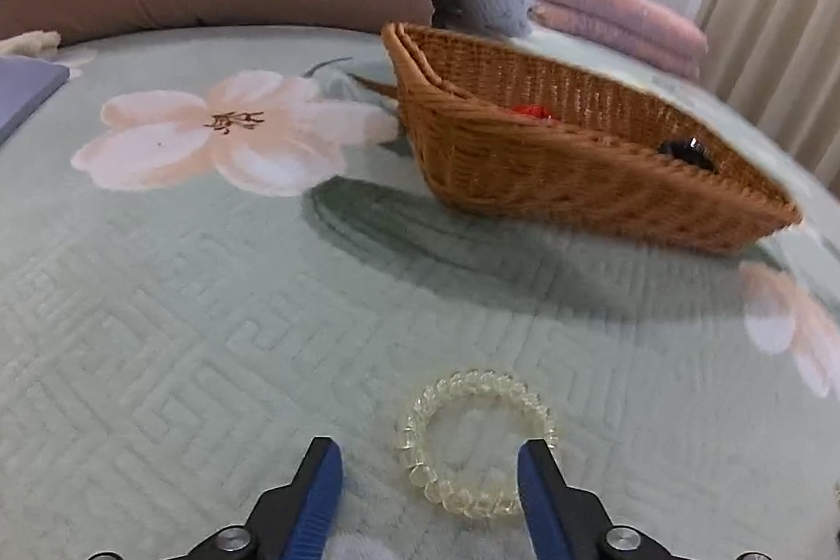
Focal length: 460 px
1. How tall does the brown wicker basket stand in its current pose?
Its top is 6.6cm up.
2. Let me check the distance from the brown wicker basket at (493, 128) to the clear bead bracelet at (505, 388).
Roughly 10.1cm in a straight line.
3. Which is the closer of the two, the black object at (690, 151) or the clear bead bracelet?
The closer one is the clear bead bracelet.
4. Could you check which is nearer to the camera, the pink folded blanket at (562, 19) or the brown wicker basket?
The brown wicker basket is closer.
